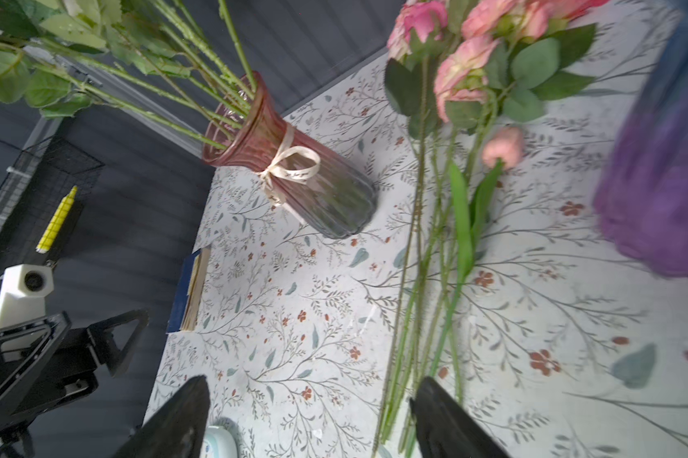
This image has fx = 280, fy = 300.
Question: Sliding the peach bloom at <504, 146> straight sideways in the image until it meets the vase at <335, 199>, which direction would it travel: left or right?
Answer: Left

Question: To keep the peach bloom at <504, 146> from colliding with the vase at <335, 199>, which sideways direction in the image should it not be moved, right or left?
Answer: Left

